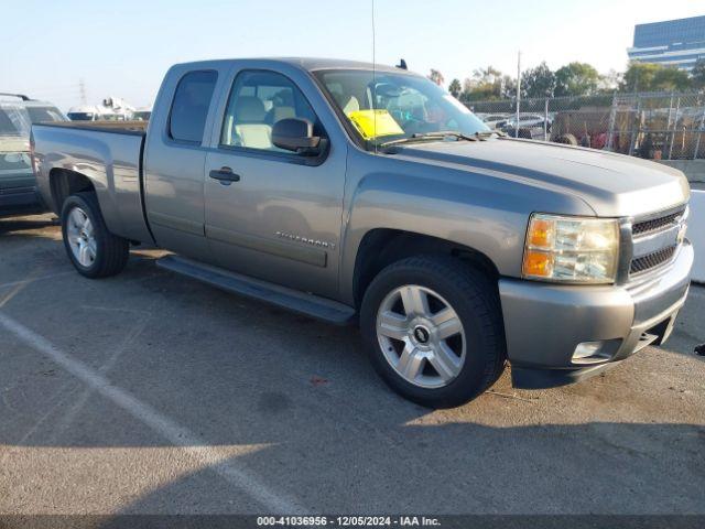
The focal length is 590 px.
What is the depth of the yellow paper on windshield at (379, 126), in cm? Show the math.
Endpoints: (348, 114), (404, 133)
Real size: about 37.1 cm
Apparent size = sqrt((404 - 348)^2 + (133 - 114)^2) = 59 px
Depth = focal length * real size / apparent size = 590 * 37.1 / 59 = 371.0 cm
